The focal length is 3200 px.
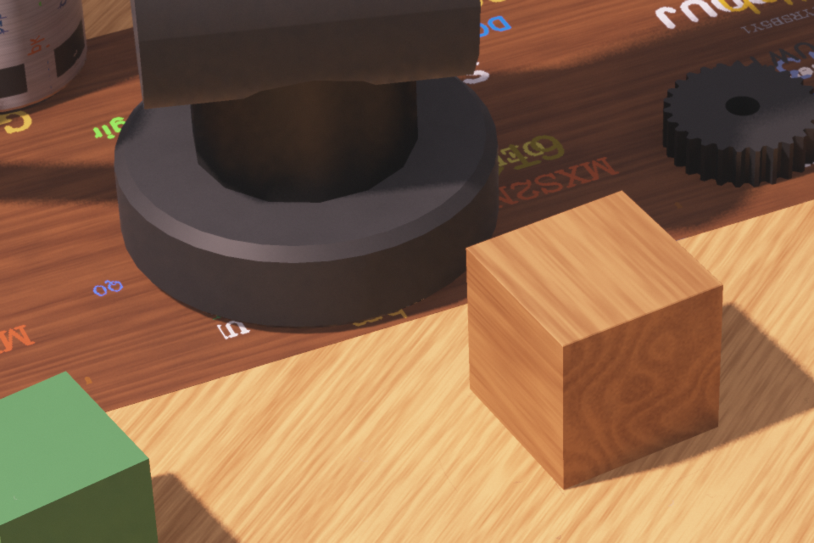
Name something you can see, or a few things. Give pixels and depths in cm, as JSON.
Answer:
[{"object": "gear", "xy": [739, 124], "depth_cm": 114.2}]

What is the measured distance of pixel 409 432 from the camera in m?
1.038

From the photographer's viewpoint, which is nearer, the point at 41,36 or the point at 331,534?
the point at 331,534

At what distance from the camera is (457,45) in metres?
1.040

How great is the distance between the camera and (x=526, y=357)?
100.4 cm

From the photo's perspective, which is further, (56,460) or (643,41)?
(643,41)

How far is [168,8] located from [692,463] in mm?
221

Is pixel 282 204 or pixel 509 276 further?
pixel 282 204

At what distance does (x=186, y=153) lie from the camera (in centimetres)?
110.5

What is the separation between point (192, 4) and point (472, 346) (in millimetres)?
143

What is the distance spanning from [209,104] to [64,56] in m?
0.132

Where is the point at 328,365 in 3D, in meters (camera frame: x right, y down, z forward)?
(-0.026, 0.031, 1.067)

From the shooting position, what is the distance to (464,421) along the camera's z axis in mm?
1042

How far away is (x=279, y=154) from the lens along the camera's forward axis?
106.9 centimetres

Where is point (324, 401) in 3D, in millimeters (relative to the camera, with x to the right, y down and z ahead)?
(-27, 43, 1052)

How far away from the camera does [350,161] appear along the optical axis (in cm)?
107.5

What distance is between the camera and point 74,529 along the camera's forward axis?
95.1cm

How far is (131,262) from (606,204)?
0.181 metres
